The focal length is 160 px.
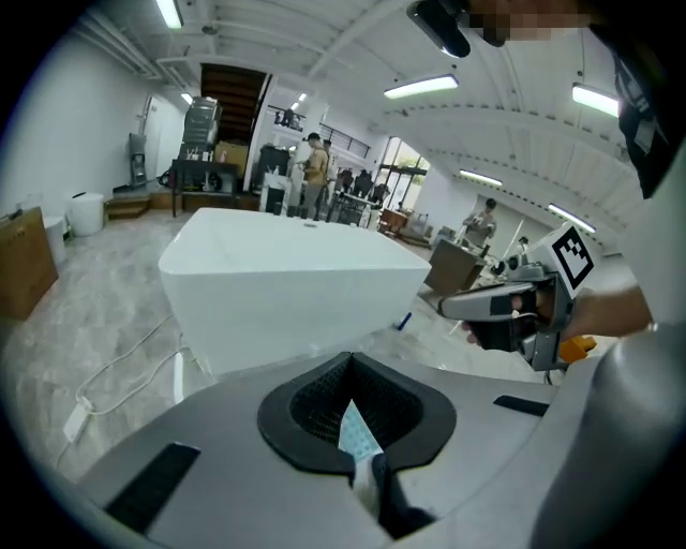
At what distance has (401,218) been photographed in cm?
451.4

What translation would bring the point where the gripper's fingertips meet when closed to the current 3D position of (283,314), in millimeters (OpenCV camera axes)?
(-266, 111, 497)

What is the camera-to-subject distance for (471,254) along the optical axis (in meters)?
1.416

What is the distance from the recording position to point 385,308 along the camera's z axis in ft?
3.507

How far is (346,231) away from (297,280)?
0.809 m

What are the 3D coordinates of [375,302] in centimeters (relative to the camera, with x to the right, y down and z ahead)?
(16.1, 17.6, 94.6)

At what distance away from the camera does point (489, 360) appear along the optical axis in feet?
4.056

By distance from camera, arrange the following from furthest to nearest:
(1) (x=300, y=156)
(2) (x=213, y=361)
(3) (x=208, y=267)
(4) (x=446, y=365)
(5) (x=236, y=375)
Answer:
1. (1) (x=300, y=156)
2. (4) (x=446, y=365)
3. (5) (x=236, y=375)
4. (2) (x=213, y=361)
5. (3) (x=208, y=267)

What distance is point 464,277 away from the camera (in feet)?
4.863

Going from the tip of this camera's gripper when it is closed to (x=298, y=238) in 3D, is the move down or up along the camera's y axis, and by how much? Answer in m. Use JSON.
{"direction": "up", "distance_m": 0.233}

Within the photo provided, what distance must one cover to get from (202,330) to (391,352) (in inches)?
43.26

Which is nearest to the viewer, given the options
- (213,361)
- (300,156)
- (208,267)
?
(208,267)

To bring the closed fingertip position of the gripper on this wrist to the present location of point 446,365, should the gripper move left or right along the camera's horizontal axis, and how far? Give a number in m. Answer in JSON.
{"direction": "right", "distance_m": 0.773}

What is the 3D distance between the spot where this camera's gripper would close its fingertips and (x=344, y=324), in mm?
827

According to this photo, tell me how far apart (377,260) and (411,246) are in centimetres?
443.6

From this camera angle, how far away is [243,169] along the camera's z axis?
7.620 ft

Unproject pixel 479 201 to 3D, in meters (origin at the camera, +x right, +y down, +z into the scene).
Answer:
(4.478, -2.480, 4.389)

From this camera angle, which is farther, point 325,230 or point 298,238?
point 325,230

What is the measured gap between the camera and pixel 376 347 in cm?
106.7

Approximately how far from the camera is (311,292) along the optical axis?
0.620 metres

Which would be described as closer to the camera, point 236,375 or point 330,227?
point 236,375

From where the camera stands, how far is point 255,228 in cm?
74.7

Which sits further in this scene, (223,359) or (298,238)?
(298,238)

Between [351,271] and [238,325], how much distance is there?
1.598 ft

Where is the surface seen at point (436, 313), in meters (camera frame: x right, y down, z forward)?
(1.037, 0.475, 1.747)

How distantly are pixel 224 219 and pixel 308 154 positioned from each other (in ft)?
8.811

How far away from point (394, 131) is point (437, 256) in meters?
3.546
